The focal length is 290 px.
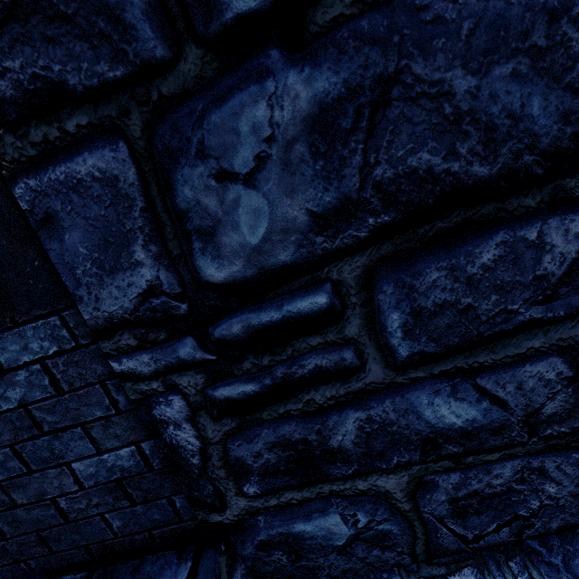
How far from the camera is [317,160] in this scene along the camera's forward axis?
85cm

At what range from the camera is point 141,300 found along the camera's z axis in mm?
970

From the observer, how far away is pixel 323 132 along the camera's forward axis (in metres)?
0.83

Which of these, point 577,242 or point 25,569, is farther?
point 25,569

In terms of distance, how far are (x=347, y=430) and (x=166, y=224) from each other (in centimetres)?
98

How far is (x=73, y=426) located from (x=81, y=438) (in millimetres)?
61

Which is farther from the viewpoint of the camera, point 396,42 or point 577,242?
point 577,242

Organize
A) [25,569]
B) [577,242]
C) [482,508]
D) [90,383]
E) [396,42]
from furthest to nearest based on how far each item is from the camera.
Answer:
[25,569] > [482,508] > [90,383] > [577,242] > [396,42]

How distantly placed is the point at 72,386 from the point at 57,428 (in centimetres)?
22

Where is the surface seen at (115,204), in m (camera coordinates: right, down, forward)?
(-0.53, -0.26, 0.89)

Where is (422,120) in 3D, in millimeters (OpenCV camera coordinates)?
(373, -475, 815)

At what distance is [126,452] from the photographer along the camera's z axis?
1191mm

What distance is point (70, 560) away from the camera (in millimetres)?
1367

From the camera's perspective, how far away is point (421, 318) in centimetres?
98

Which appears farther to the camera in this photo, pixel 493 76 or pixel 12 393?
pixel 12 393

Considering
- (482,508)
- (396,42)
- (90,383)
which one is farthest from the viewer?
(482,508)

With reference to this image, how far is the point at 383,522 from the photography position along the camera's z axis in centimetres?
123

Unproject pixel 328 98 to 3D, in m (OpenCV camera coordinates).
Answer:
(0.11, -0.53, 0.80)

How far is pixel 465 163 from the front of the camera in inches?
33.2

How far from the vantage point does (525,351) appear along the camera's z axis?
3.30ft

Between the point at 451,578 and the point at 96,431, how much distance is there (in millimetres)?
1610

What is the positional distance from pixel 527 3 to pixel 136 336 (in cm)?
148

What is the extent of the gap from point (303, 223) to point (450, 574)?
1.61 m
